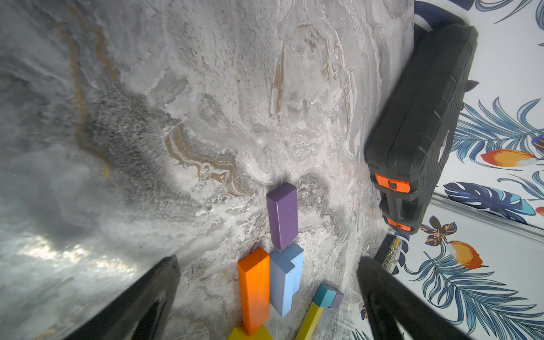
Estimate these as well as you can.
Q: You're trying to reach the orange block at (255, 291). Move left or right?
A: Left.
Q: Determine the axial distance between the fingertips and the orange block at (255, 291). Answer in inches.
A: Approximately 1.9 in.
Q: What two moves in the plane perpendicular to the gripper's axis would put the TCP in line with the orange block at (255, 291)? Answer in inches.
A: Left 0.5 in, then down 4.0 in.
